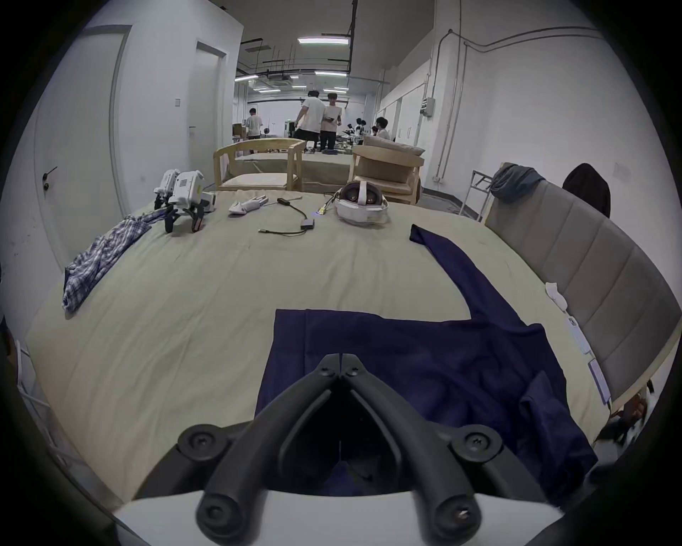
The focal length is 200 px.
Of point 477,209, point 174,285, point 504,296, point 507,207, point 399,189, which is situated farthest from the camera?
point 477,209

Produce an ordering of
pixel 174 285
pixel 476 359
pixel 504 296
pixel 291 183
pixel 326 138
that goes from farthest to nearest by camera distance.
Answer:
pixel 326 138
pixel 291 183
pixel 504 296
pixel 174 285
pixel 476 359

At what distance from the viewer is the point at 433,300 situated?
406mm

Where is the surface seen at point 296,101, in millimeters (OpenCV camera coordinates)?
(-1535, -5929, 5194)

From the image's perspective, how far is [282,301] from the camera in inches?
14.01

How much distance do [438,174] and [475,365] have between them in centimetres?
382.5

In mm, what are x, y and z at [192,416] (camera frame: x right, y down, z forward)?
(-195, 187, 173)

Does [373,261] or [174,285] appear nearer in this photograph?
[174,285]

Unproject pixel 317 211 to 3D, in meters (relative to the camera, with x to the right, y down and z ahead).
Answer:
(-0.087, -0.226, 0.710)

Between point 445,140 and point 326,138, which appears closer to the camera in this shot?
point 445,140

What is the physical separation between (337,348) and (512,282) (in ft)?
2.023

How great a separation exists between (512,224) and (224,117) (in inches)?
153.86

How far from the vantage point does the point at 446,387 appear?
230 mm

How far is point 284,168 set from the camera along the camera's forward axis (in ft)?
5.607

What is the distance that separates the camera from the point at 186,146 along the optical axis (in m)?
1.759

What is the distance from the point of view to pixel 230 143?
9.048 ft

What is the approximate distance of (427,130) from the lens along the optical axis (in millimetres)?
3008

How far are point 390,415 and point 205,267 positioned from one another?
48.4cm

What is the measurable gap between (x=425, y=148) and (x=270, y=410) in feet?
13.990

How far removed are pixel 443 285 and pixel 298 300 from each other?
337 millimetres

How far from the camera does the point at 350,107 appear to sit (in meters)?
5.713

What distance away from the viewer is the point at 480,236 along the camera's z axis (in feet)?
2.569
